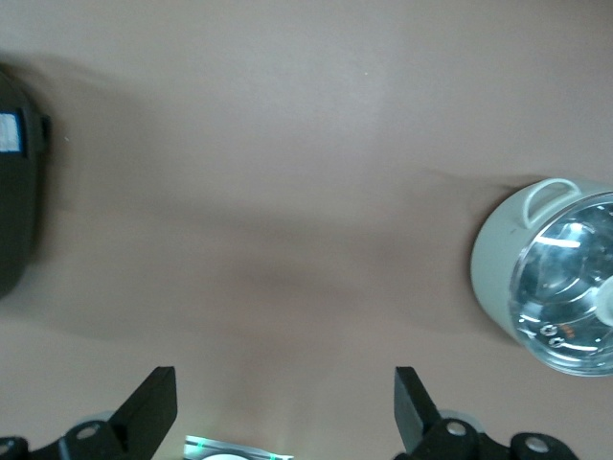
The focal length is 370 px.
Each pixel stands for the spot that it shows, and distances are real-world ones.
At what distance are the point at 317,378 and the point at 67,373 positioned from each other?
1.403ft

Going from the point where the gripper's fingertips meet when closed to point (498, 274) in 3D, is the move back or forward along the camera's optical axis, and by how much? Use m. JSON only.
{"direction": "forward", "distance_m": 0.311}

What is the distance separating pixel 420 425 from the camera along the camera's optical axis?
4.49 inches

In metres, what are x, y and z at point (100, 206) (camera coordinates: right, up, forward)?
(-0.318, 0.042, 0.559)

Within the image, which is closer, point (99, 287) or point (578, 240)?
point (578, 240)

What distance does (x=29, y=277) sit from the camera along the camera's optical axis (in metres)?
0.59

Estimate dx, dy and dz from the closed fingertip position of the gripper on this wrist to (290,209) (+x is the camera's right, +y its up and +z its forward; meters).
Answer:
(-0.018, 0.100, 0.395)

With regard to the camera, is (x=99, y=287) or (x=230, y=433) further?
(x=230, y=433)

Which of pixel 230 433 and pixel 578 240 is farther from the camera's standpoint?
pixel 230 433

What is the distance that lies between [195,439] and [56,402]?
0.825 ft

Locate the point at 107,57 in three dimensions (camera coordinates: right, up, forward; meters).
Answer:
(-0.279, 0.245, 0.509)

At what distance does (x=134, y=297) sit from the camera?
0.59 metres

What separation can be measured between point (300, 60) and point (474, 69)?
9.52 inches

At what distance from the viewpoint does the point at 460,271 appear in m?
0.58

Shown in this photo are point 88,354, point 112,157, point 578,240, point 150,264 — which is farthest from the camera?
point 88,354

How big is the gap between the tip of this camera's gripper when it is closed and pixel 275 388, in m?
0.51

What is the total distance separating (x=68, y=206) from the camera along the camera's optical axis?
559 mm

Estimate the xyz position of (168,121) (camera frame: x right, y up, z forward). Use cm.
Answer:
(-20.3, 16.2, 53.0)

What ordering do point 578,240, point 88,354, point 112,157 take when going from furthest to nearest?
point 88,354 → point 112,157 → point 578,240

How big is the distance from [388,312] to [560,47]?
0.45 meters

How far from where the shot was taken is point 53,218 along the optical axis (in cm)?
56.4

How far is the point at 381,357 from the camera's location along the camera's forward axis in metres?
0.62

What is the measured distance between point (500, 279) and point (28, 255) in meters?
0.64

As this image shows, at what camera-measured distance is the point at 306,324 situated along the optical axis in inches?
23.75

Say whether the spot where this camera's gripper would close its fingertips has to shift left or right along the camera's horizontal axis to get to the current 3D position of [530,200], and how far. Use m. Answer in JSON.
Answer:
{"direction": "right", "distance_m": 0.271}

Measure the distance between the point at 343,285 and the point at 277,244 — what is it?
0.400 feet

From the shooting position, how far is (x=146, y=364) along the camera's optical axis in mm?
623
